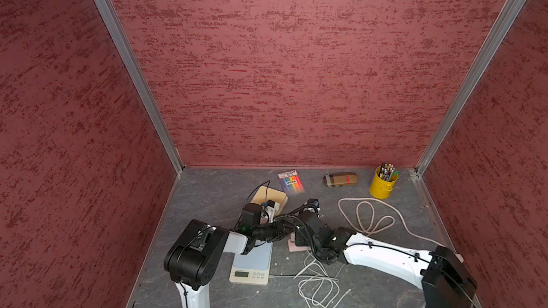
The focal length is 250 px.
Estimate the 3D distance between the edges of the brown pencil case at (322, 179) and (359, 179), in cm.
17.2
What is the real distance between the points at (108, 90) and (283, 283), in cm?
84.3
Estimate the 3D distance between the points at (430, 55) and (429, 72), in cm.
6.0
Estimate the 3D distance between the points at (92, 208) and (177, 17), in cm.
62.5
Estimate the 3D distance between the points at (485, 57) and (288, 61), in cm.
66.3
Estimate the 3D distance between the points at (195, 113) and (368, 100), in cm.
69.9
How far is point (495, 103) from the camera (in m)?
0.83
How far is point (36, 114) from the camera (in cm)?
55.8
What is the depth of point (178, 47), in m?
0.84
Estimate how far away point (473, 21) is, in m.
0.79
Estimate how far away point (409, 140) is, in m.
1.14
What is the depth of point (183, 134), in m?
1.12
